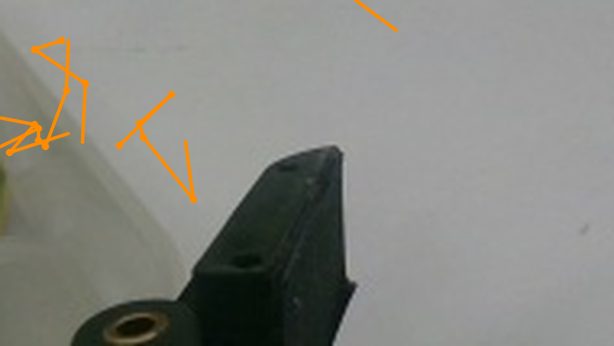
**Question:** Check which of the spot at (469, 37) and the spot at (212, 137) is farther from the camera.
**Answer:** the spot at (469, 37)

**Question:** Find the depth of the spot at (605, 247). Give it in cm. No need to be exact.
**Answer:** 20 centimeters

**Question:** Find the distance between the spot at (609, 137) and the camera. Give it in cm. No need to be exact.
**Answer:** 23 centimeters

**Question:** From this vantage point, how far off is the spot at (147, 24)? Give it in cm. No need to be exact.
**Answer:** 27 centimeters

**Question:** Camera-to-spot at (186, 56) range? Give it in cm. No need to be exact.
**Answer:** 26 centimeters

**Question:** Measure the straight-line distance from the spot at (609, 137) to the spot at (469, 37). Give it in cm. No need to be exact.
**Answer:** 7 centimeters

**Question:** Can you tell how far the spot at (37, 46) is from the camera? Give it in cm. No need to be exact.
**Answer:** 26 centimeters

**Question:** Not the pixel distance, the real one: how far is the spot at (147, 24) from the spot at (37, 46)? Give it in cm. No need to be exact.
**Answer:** 4 centimeters

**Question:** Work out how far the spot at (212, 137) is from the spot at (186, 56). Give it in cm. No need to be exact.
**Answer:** 4 centimeters

